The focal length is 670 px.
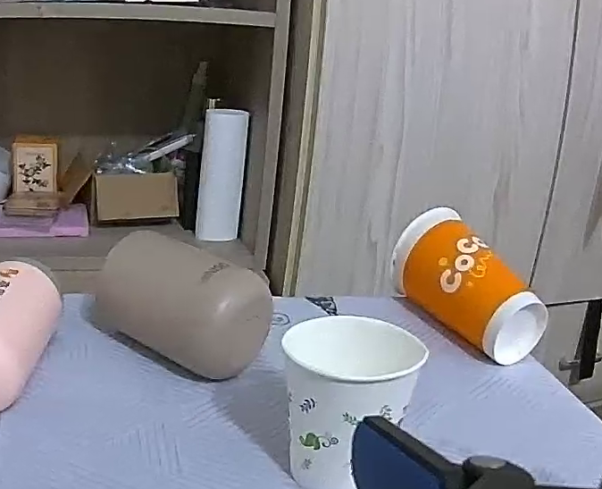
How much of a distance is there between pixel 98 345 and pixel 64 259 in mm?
373

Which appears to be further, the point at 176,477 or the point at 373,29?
the point at 373,29

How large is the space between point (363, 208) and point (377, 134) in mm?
93

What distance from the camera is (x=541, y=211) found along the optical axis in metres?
0.915

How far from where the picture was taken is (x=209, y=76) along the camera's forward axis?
1.001 meters

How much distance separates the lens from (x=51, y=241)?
82.0 centimetres

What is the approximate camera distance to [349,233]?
82.4 cm

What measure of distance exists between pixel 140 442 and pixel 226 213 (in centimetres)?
56.3

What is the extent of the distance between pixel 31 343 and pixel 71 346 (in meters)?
0.072

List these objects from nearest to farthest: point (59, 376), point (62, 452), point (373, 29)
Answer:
point (62, 452) → point (59, 376) → point (373, 29)

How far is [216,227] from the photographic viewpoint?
89.8cm

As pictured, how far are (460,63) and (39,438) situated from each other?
65.8cm

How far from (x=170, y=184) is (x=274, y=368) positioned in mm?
513

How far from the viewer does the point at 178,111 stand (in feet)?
3.368

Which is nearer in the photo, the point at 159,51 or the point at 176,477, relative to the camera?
the point at 176,477

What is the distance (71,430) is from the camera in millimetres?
352

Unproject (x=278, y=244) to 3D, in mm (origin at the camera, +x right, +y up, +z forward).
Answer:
(-29, 0, 856)

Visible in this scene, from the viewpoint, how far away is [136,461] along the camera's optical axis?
0.338m

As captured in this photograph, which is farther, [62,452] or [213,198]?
[213,198]

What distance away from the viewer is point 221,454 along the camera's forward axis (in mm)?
356

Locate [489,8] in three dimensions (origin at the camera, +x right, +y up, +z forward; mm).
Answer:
(247, 290, 777)

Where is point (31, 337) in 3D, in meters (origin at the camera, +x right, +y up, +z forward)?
(-0.158, -0.055, 0.367)

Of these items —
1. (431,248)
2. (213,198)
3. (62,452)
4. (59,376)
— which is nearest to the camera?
(62,452)
